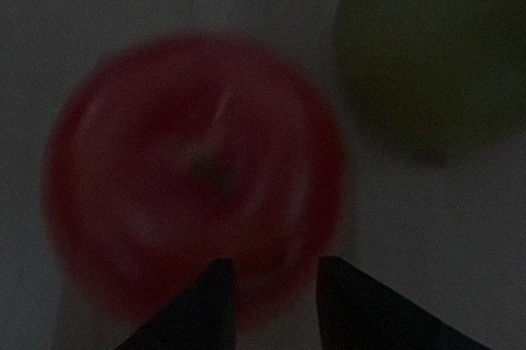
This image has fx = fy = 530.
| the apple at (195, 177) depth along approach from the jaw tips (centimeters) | 1.8 |
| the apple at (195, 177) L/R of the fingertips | left |
